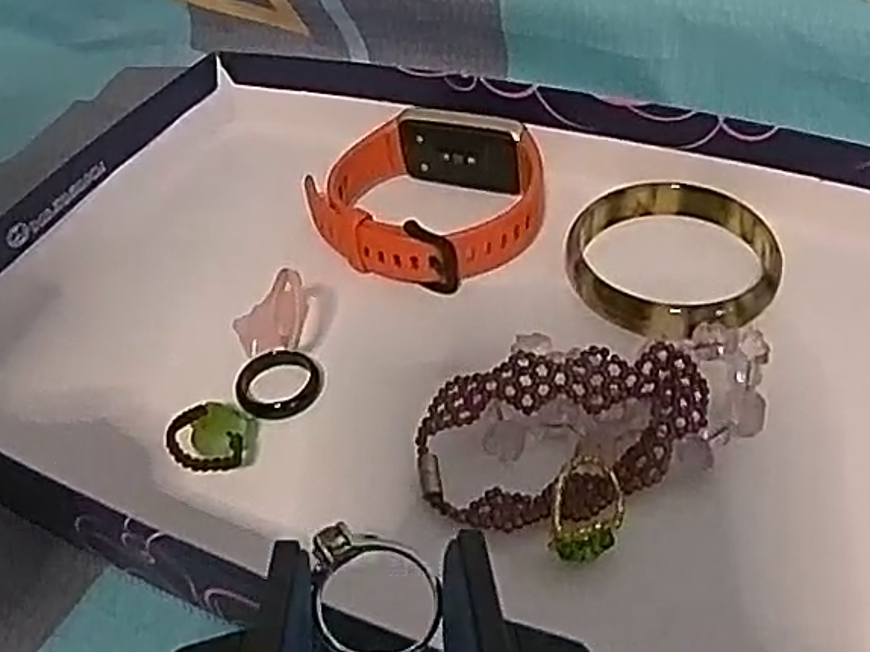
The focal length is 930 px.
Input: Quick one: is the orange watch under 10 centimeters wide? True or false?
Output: true
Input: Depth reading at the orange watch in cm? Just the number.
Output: 28.8
